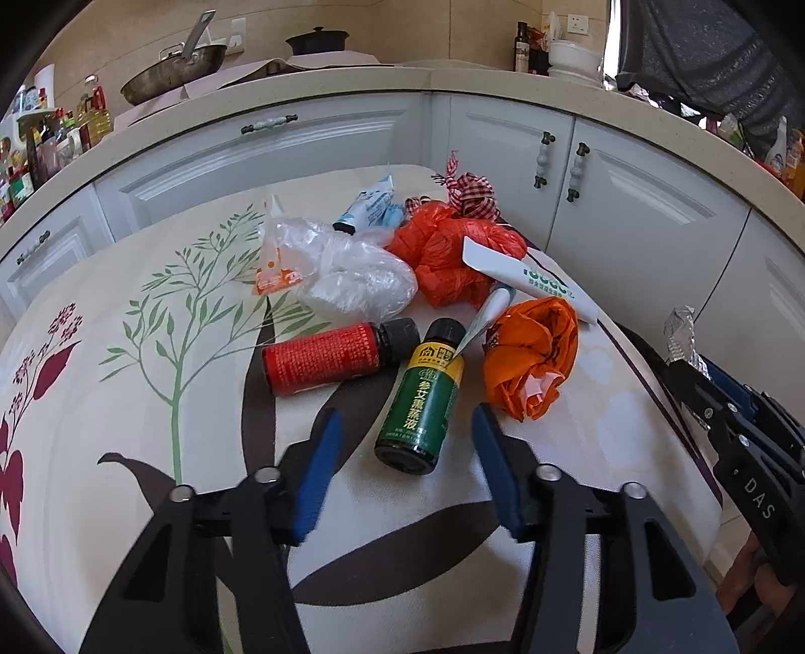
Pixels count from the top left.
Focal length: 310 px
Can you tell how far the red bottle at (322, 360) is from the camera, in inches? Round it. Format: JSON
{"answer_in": 5}
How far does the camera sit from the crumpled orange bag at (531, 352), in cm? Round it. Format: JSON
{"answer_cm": 12}
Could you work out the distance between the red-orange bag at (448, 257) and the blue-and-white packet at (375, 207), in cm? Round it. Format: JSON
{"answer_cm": 10}
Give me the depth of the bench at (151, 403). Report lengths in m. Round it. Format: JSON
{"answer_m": 0.13}
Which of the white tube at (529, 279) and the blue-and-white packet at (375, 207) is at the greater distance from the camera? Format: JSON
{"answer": "blue-and-white packet"}
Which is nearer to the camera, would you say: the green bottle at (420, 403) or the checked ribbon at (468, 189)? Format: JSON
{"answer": "green bottle"}
